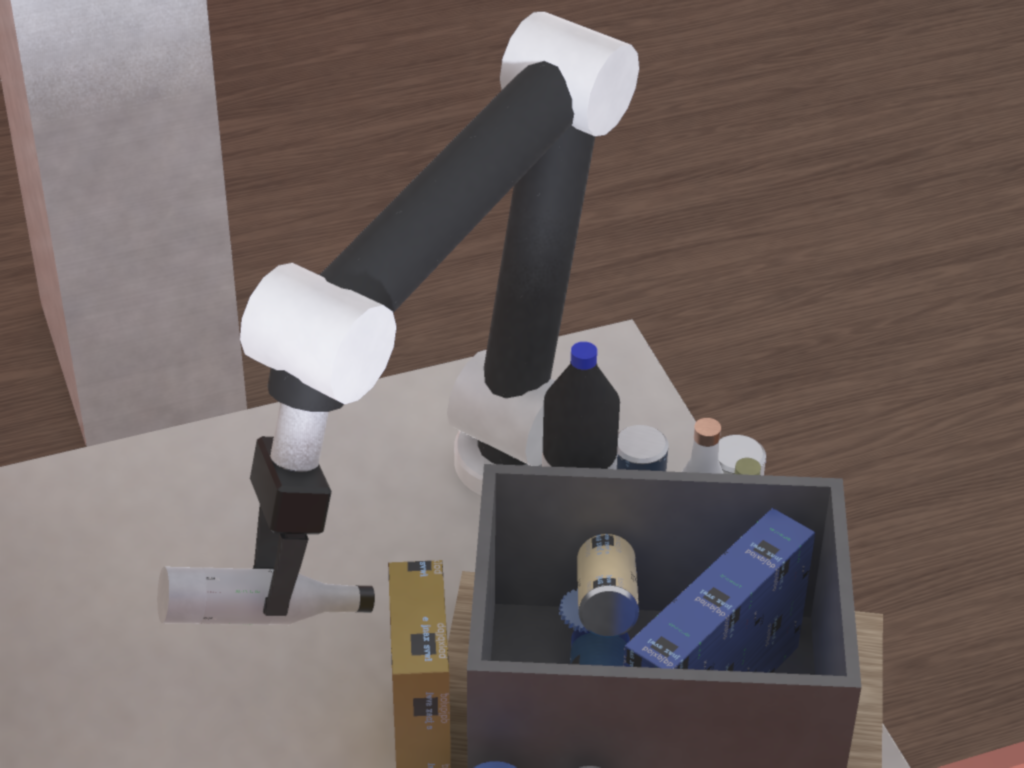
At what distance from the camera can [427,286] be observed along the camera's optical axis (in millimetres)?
3945

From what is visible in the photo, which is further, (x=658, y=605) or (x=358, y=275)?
(x=658, y=605)

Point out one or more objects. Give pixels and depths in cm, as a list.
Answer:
- can (607, 585): 235.7 cm
- box (419, 664): 221.8 cm

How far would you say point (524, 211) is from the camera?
2505 millimetres

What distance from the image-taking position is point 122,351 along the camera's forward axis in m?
3.502

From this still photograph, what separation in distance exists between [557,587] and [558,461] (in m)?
0.152

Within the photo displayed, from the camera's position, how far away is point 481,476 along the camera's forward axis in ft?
8.779

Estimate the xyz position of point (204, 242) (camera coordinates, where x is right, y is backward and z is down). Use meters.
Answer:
(-0.485, -3.417, -0.223)

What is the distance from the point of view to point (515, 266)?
2.541m

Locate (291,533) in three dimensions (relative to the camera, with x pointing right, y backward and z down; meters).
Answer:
(-0.229, -2.251, 0.155)

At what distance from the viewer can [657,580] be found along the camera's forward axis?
251.9cm

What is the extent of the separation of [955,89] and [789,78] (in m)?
0.338

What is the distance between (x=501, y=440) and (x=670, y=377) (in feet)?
3.848

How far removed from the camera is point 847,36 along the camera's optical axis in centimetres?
456.7

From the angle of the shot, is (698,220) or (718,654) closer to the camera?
(718,654)

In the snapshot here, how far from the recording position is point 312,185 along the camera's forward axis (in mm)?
4167

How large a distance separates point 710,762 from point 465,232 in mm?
618

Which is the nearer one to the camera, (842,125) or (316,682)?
(316,682)
